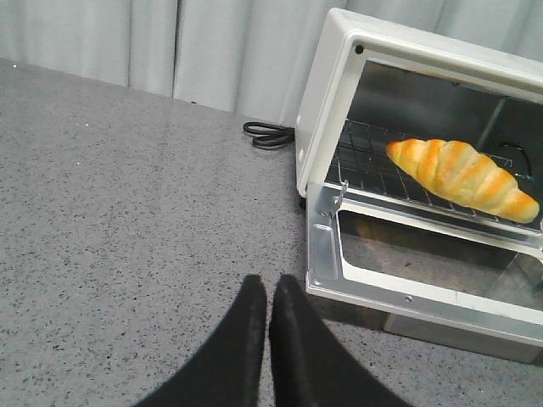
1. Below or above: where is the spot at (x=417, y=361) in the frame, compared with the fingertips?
In the frame, the spot at (x=417, y=361) is below the fingertips.
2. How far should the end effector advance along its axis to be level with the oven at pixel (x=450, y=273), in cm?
About 28.2 cm, forward only.
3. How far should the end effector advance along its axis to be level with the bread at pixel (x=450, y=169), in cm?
About 28.8 cm, forward only.
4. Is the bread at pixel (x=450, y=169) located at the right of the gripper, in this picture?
yes
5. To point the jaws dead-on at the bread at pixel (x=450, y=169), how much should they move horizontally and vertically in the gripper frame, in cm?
The gripper should go 17.7 cm right and 5.5 cm down.
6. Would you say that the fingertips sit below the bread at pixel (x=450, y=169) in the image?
Yes.
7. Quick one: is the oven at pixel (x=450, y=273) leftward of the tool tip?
no
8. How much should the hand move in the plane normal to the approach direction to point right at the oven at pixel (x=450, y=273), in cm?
In the tool frame, pointing the fingers straight at the oven at pixel (x=450, y=273) calls for a shift of 19.1 cm right and 16.9 cm down.
